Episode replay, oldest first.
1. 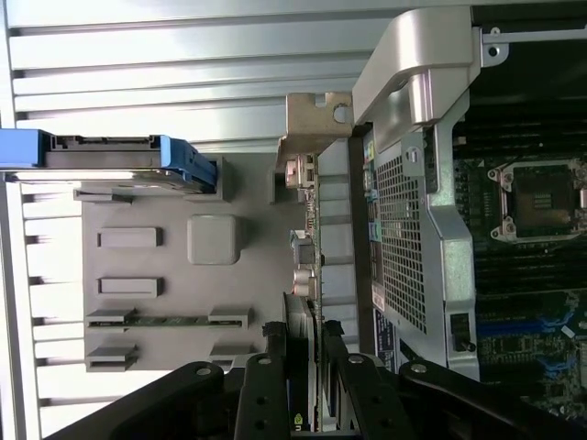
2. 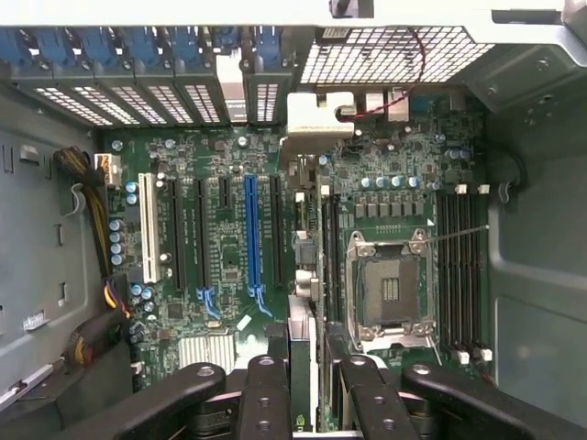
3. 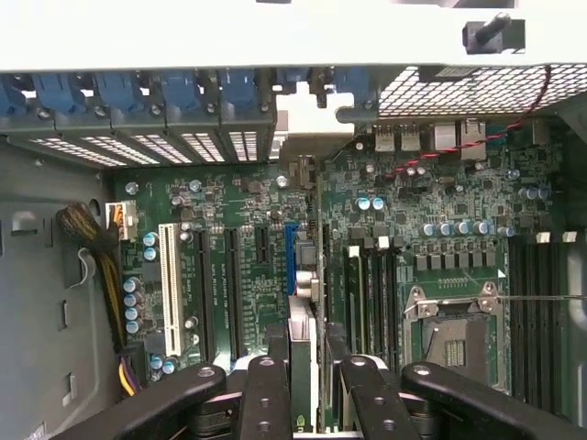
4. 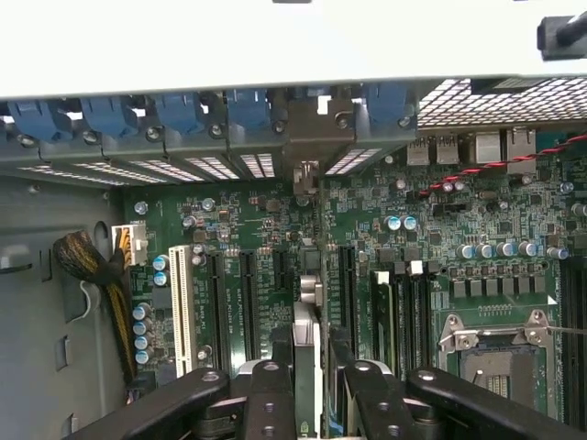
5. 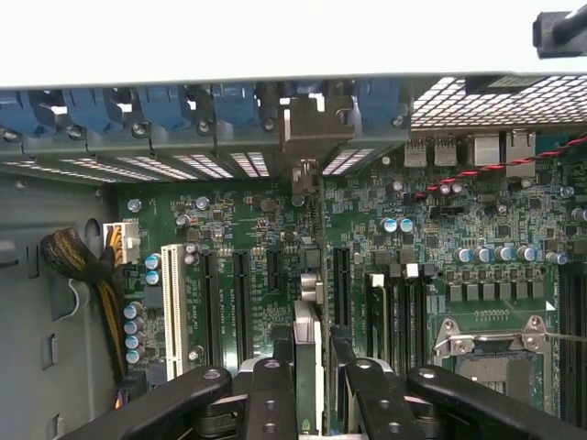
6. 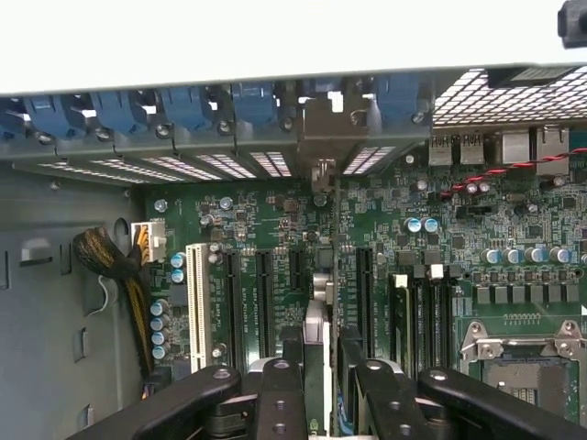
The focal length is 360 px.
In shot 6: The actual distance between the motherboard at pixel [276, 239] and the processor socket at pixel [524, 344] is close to 6 in.
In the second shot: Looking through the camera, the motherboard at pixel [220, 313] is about 12 in away.
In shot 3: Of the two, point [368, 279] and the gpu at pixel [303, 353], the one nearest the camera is the gpu at pixel [303, 353].
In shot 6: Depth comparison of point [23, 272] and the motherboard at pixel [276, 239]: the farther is the motherboard at pixel [276, 239].
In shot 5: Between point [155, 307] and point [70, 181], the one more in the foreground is point [70, 181].
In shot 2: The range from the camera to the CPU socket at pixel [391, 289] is 12 in.
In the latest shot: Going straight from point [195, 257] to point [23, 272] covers 4 in.
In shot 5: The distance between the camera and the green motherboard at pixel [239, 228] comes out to 9 in.
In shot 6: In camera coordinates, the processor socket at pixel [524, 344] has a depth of 8 in.
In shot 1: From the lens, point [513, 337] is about 13 in away.
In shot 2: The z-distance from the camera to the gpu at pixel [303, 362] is 5 in.
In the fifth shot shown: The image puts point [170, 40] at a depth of 3 in.
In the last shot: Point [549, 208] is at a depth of 8 in.
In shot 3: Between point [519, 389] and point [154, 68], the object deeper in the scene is point [519, 389].
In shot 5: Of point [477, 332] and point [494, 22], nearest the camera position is point [494, 22].
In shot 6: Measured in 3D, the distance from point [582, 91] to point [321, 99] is 4 in.
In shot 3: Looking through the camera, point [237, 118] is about 5 in away.
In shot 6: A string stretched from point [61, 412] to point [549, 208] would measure 11 in.
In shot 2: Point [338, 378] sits 4 in from the camera.
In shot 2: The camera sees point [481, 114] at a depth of 12 in.
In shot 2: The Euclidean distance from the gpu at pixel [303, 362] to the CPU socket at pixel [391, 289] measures 8 in.
